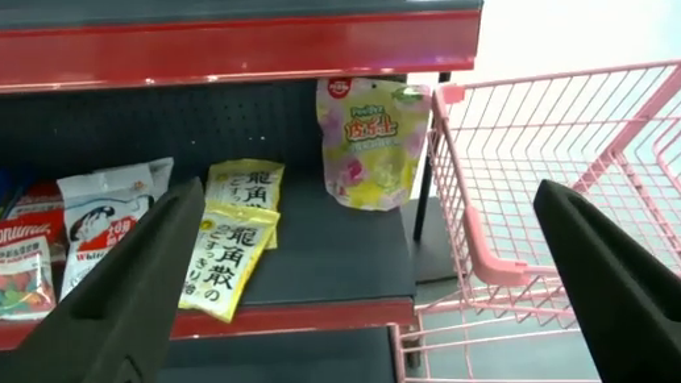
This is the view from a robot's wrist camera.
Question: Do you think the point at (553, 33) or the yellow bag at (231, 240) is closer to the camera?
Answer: the yellow bag at (231, 240)

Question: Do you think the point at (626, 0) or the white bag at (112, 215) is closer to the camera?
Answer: the white bag at (112, 215)

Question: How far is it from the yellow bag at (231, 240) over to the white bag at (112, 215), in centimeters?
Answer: about 18.8 centimeters

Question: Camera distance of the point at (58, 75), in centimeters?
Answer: about 30.6 centimeters

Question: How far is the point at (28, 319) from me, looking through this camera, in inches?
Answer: about 23.1 inches

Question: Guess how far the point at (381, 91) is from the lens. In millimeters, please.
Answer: about 642 millimeters

